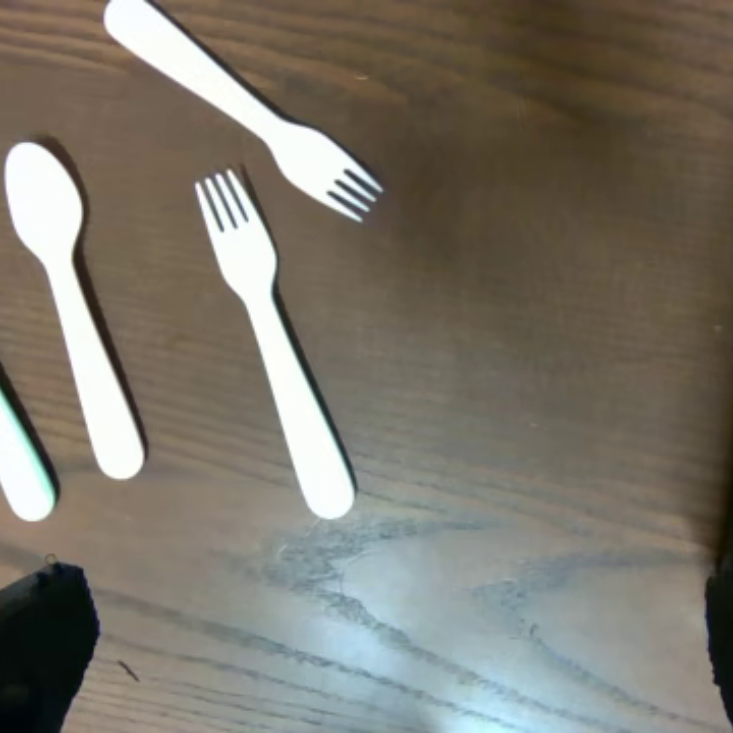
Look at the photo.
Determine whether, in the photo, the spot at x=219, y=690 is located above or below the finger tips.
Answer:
below
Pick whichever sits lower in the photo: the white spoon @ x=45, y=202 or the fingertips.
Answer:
the fingertips
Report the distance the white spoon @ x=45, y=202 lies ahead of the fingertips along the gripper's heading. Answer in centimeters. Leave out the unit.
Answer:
24.2
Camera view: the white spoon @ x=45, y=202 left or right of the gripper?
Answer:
left
